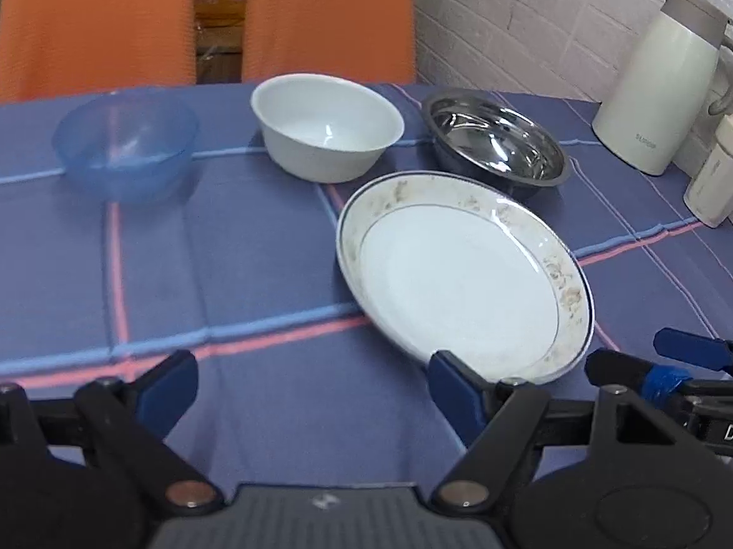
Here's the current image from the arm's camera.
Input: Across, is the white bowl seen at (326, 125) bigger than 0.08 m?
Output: yes
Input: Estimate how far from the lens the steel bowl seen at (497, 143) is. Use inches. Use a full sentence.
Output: Seen from the camera, the steel bowl seen at (497, 143) lies at a depth of 16.1 in.
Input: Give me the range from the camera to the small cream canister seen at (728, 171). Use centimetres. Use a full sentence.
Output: The small cream canister seen at (728, 171) sits 41.8 cm from the camera.
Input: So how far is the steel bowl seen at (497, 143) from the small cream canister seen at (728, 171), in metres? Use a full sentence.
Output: As the crow flies, the steel bowl seen at (497, 143) to the small cream canister seen at (728, 171) is 0.341 m.
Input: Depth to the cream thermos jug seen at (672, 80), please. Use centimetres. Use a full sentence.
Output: The cream thermos jug seen at (672, 80) has a depth from the camera of 44.1 cm.
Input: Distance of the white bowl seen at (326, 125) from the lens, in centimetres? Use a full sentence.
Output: The white bowl seen at (326, 125) is at a depth of 37.7 cm.
